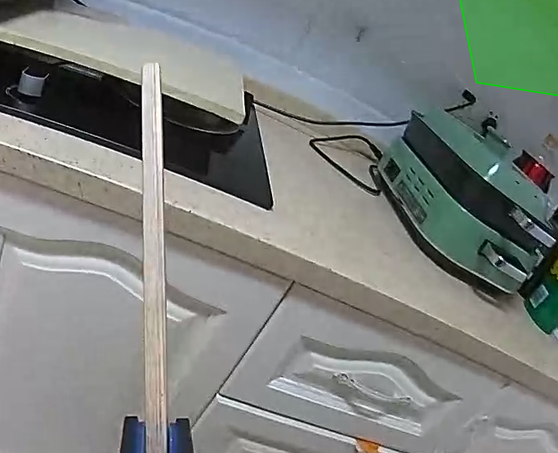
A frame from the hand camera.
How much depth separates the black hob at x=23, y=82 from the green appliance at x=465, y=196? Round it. 0.20 m
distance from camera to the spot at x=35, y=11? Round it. 0.66 m
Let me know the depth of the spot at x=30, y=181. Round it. 0.49 m
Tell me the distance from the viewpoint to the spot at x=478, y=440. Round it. 0.78 m
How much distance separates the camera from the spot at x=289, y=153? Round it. 0.85 m
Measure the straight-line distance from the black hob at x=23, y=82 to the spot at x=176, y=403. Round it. 0.49 m
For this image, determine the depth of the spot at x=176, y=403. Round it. 0.68 m
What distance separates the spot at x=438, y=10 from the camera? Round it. 0.98 m
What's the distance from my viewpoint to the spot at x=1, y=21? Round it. 0.55 m
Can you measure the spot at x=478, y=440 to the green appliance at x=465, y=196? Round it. 0.41 m
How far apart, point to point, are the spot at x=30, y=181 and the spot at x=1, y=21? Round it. 0.25 m
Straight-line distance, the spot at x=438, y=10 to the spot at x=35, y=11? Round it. 0.78 m
